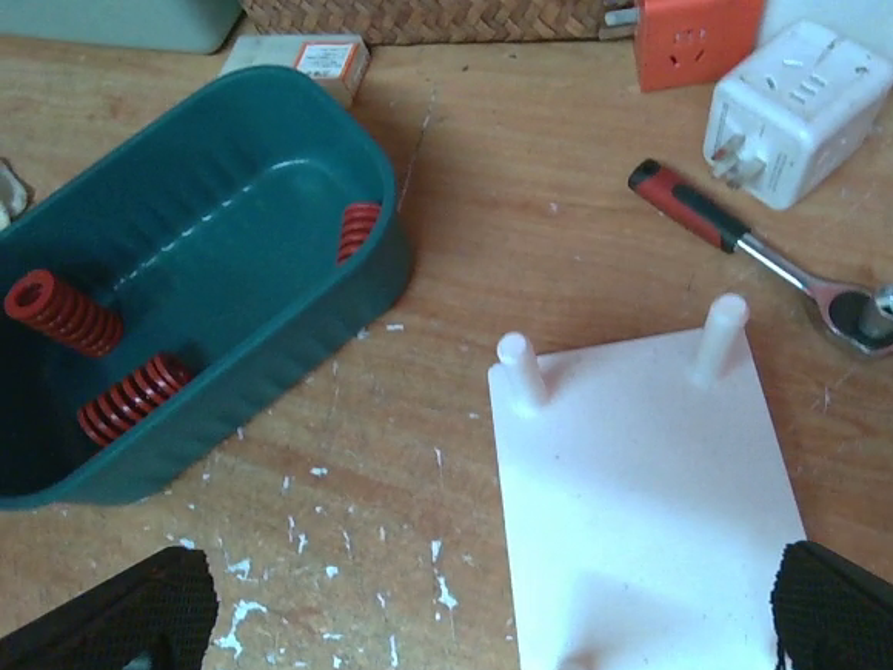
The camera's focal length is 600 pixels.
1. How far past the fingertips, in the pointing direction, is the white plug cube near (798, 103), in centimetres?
21.8 centimetres
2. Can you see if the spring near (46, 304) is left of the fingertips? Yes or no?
Yes
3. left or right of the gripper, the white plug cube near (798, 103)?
Right
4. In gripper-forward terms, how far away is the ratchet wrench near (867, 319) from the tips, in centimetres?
16.9 centimetres
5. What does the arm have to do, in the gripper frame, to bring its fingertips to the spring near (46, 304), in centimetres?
Left 23.6 centimetres, down 3.8 centimetres, forward 21.6 centimetres
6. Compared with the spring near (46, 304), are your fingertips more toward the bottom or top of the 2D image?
Bottom
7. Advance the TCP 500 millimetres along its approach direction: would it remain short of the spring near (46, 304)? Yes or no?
No
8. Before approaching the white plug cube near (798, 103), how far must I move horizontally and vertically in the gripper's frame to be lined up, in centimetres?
Right 13.2 centimetres, up 5.8 centimetres
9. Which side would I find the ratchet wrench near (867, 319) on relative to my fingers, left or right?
Right
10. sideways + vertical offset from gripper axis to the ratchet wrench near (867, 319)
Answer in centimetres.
Right 15.9 centimetres, down 2.4 centimetres
